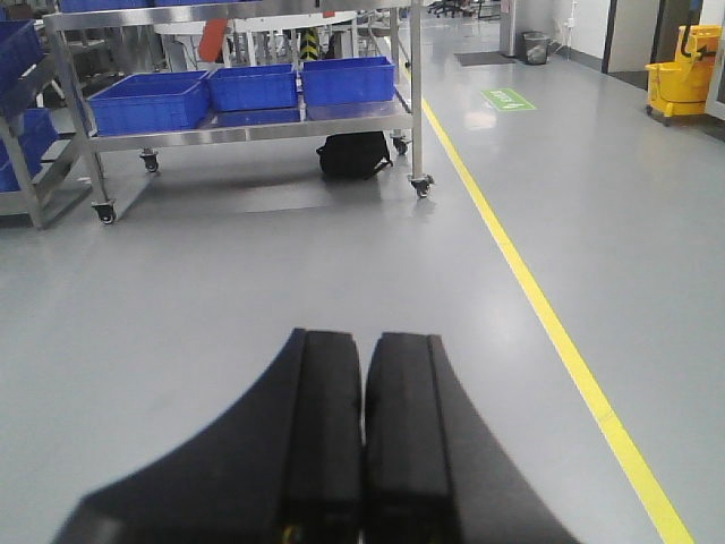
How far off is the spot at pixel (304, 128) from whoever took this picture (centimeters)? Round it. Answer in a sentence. The camera is separated from the spot at pixel (304, 128) by 240 cm.
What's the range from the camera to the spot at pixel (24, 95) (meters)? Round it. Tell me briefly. The spot at pixel (24, 95) sits 2.50 m from the camera.
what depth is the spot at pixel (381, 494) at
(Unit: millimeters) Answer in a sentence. Measured from the camera, the spot at pixel (381, 494) is 77 mm away.
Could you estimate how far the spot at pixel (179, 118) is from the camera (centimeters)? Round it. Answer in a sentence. From the lens, the spot at pixel (179, 118) is about 235 cm away.
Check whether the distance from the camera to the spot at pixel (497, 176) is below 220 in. yes
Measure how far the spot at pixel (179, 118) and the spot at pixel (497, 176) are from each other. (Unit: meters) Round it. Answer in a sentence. The distance separating the spot at pixel (179, 118) and the spot at pixel (497, 176) is roughly 1.51 m.
